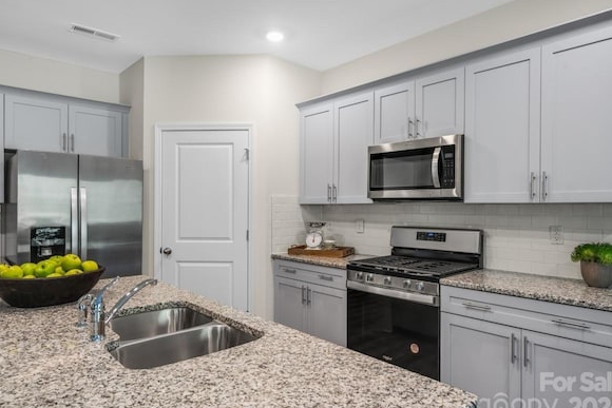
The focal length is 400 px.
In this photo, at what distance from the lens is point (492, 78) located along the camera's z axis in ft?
8.25

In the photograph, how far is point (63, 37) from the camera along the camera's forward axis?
3352mm

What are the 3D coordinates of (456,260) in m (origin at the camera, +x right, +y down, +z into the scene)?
(1.10, 0.42, 2.92)

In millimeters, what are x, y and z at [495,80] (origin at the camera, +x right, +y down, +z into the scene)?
(1176, -765, 2497)

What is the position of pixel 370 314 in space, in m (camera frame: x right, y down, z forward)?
(0.46, 0.79, 2.85)

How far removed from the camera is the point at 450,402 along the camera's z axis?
860mm

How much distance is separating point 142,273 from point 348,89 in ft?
8.00

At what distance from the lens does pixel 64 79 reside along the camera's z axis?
152 inches

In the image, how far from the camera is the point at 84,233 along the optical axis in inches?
128

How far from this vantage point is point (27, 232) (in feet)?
9.91

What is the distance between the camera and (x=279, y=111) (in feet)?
12.5

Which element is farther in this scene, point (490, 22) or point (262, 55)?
point (262, 55)

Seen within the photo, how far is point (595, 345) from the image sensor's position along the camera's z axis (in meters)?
1.82

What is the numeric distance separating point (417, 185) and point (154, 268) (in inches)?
93.7

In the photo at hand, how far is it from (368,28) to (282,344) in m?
2.73

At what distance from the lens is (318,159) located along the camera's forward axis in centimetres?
370

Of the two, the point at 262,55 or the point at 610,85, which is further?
the point at 262,55

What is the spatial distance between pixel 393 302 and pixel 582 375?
1097 mm

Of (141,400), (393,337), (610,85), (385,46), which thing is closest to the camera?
(141,400)

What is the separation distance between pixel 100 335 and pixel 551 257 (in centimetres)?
249

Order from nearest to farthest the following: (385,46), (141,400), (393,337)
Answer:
(141,400)
(393,337)
(385,46)

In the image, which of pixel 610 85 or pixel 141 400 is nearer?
pixel 141 400

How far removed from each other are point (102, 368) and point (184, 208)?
8.94ft
